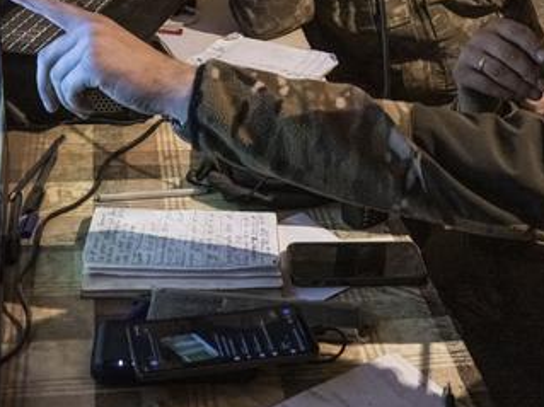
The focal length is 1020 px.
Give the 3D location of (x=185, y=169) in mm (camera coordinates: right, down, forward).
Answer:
(-130, -53, 1557)

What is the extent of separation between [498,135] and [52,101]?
646mm

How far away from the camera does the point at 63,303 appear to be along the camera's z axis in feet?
4.06

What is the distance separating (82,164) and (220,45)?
0.51 meters

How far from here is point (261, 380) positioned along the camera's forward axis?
1.12 meters

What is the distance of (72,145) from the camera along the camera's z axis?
162 cm

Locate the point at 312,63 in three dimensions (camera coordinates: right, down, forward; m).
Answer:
(0.08, -0.26, 1.87)

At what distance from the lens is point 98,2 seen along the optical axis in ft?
6.62

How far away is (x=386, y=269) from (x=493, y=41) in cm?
42

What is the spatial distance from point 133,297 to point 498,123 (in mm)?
488

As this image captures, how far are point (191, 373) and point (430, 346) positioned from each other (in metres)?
0.27

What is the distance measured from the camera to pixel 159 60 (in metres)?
1.21

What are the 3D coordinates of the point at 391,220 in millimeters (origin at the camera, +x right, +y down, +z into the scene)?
(167, 23, 1416)

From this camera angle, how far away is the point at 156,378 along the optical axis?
3.59ft

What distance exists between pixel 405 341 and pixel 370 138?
239 mm

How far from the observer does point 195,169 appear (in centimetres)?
153

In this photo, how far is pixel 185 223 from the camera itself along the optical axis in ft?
4.48

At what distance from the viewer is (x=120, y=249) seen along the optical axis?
4.25 feet
